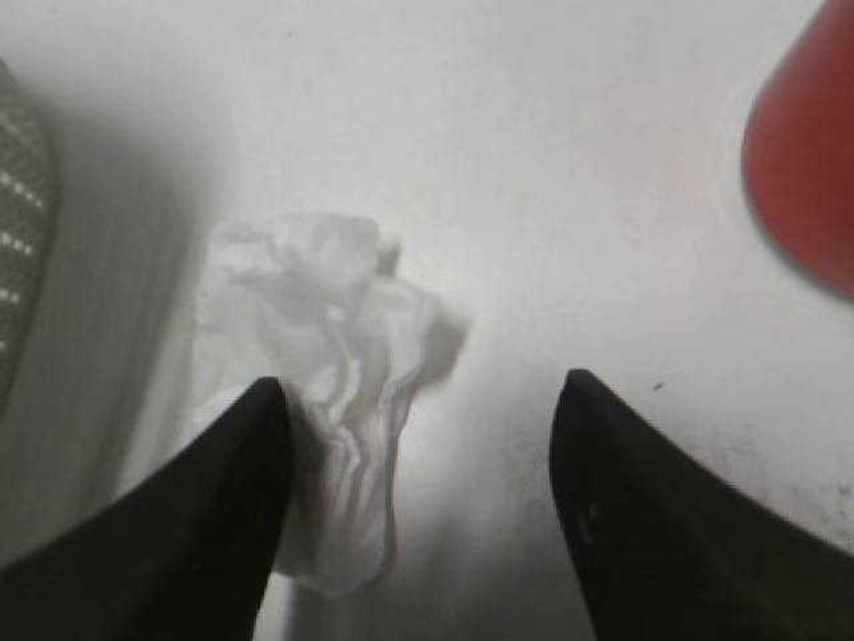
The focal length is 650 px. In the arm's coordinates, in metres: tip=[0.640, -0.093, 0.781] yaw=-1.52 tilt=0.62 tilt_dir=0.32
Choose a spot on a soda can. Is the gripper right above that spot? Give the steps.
Soda can: pixel (807, 146)
Going straight down, the gripper lands at: (423, 433)
Offset right in the image ≈ 0.062 m
Offset up in the image ≈ 0.043 m
Image right, in the arm's axes = (cos(yaw), sin(yaw)) = (cos(-1.52), sin(-1.52)) = (0.051, -0.999)
Image up, in the arm's axes = (-sin(yaw), cos(yaw)) = (0.999, 0.051)
Move = offset right × image right + offset up × image up = 0.062 × (0.051, -0.999) + 0.043 × (0.999, 0.051) = (0.046, -0.060) m
New position = tip + move = (0.640, -0.093) + (0.046, -0.060) = (0.686, -0.153) m
Length of the move = √(0.046² + (-0.060)²) = 0.076 m
Lined up (within 0.02 m)? 0.076 ≥ 0.02, so no
